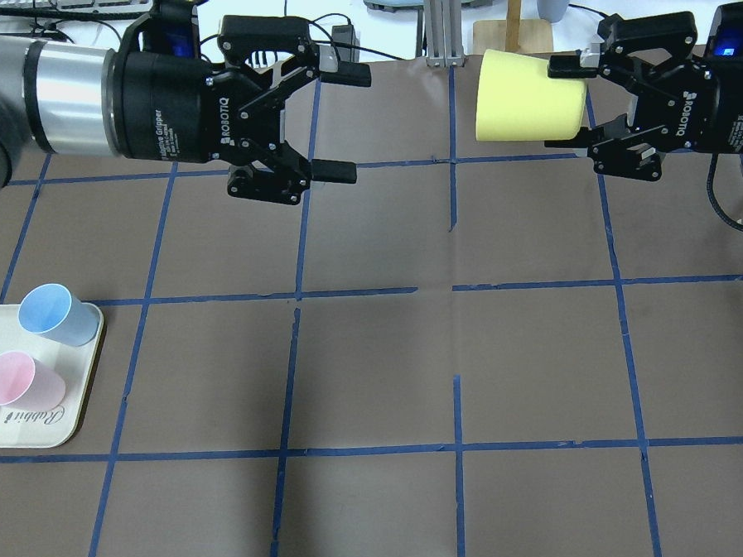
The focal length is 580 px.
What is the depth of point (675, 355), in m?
0.825
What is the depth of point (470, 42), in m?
1.189
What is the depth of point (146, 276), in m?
0.921
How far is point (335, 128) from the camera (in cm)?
103.2
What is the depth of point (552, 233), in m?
0.911
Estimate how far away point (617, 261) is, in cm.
88.9
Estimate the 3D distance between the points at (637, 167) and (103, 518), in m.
0.791
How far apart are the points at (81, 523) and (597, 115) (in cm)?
99.7
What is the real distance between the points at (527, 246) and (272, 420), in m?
0.459
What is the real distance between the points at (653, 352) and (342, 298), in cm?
46.5
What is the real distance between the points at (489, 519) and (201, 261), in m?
0.597
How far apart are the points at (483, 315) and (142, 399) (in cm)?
51.0
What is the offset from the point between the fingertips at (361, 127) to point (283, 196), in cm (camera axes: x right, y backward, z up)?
-6.9, -2.6, -5.0
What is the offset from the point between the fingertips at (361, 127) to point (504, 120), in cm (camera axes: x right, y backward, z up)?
11.4, -0.6, 0.8
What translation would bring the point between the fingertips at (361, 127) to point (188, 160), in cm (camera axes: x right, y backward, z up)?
-12.2, 3.7, -3.5
